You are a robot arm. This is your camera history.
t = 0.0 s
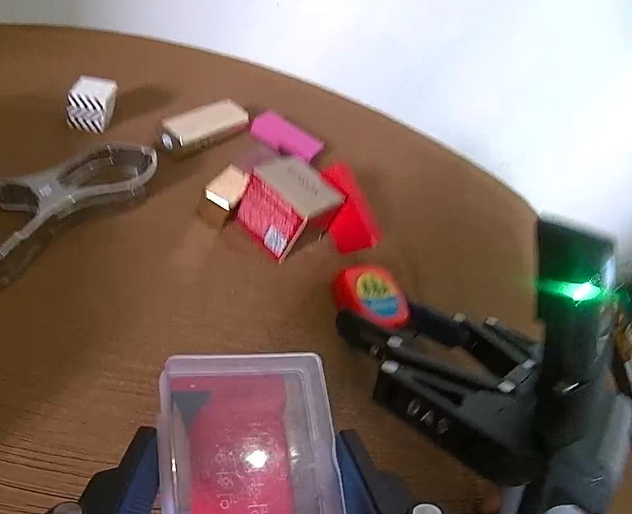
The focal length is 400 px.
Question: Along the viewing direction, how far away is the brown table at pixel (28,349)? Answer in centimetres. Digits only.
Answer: 13.7

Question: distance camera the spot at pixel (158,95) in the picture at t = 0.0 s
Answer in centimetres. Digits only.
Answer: 31.2

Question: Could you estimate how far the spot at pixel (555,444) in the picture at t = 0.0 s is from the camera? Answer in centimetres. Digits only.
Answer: 11.6

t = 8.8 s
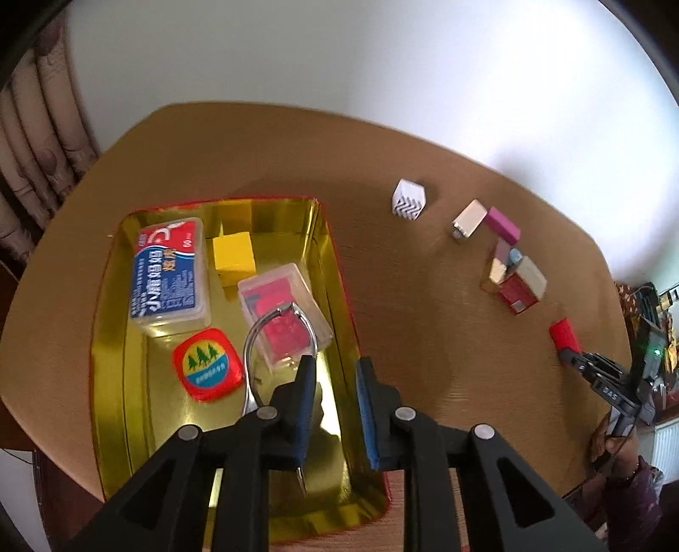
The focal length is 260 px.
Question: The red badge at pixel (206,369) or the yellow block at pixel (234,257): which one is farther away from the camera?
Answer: yellow block

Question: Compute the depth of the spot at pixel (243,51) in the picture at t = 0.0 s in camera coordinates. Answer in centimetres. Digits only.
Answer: 46.7

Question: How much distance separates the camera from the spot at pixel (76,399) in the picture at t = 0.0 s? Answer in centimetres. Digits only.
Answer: 13.6

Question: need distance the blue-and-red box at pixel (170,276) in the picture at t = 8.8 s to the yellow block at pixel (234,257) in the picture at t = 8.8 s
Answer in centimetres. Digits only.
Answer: 5.1

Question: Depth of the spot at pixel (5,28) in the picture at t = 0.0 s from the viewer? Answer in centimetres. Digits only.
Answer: 30.5

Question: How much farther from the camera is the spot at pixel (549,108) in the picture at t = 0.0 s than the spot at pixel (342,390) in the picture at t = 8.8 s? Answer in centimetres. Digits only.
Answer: 37.8

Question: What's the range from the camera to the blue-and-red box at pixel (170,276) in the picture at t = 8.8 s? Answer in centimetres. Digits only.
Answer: 15.6

